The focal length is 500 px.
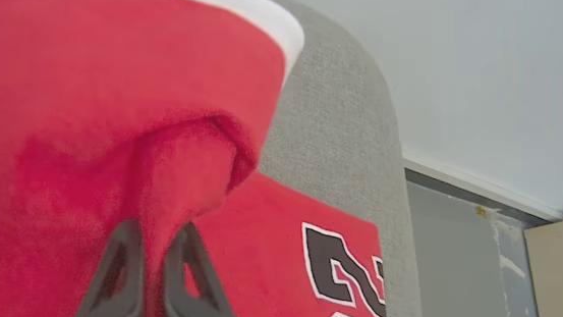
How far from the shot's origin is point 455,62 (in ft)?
2.03

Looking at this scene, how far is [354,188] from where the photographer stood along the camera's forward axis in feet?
1.09

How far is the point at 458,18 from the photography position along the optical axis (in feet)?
1.84

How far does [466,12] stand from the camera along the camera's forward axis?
0.56 meters

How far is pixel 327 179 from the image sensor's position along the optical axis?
31.7cm

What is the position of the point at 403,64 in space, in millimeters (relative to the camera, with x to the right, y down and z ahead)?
(129, -101, 611)

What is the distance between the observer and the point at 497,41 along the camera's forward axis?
593 mm

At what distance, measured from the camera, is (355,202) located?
0.33m

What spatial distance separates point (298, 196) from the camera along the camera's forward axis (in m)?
0.28

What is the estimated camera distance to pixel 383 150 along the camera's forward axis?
0.37 m
